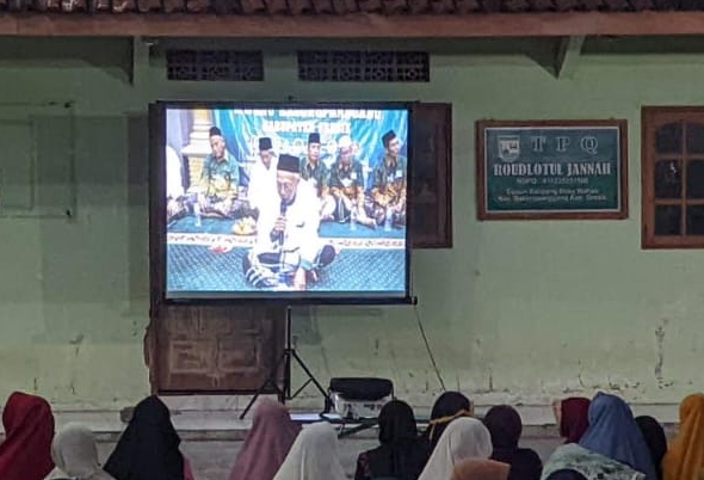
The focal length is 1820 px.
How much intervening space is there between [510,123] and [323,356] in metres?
1.92

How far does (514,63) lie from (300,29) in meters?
1.68

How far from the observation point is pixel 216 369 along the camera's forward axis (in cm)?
1151

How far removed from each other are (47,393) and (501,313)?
2.96 meters

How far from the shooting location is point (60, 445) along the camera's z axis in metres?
5.86

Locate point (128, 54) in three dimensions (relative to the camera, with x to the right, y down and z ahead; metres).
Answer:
(-1.41, -1.17, 11.38)

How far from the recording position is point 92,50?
11.4 meters

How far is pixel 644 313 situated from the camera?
11.9m

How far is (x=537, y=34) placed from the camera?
1113cm

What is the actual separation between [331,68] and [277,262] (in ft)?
4.56

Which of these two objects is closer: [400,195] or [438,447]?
[438,447]

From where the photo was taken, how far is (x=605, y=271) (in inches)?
466

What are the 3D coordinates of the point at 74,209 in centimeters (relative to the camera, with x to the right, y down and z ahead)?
(-174, -19, 1135)

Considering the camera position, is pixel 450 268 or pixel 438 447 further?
pixel 450 268

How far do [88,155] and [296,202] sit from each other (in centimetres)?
138

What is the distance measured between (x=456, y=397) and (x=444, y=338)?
140 inches

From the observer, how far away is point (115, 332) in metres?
11.4

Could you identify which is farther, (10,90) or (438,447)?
(10,90)

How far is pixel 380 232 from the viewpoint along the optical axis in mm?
11185

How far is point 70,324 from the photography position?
11.4 meters

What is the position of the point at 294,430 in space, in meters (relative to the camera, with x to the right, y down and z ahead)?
(-0.23, 0.74, 7.09)
